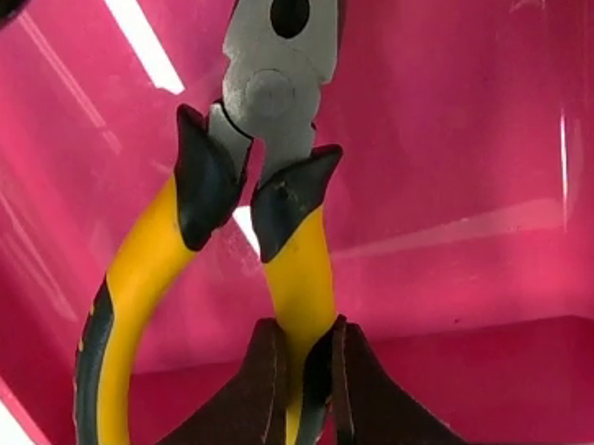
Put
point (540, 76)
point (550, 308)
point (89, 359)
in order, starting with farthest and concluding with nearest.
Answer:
point (550, 308)
point (540, 76)
point (89, 359)

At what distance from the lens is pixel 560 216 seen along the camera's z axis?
0.171 metres

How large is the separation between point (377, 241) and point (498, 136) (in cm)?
4.6

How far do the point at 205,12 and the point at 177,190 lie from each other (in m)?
0.063

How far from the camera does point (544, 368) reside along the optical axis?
0.560 feet

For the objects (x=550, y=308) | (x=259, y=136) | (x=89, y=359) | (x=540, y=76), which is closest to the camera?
(x=259, y=136)

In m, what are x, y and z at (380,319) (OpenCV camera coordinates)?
(0.026, 0.030, 0.199)

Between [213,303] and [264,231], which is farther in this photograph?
[213,303]

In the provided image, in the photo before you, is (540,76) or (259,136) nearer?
(259,136)

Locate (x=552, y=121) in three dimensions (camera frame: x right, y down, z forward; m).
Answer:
(0.066, -0.026, 0.163)

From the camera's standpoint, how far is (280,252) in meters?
0.121

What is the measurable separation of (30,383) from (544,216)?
0.153m

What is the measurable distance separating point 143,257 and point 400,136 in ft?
0.263

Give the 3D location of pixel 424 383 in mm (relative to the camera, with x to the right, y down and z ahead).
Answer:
(36, 46, 181)

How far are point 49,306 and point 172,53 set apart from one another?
0.086m

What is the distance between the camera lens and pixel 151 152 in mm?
183

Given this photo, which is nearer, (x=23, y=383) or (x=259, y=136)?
(x=259, y=136)

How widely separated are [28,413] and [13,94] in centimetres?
8.9

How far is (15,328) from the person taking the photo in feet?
0.614

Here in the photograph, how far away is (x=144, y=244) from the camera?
4.92 inches

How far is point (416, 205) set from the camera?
7.16 inches

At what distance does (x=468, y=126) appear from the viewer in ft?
0.556

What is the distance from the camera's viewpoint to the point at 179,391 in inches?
8.13
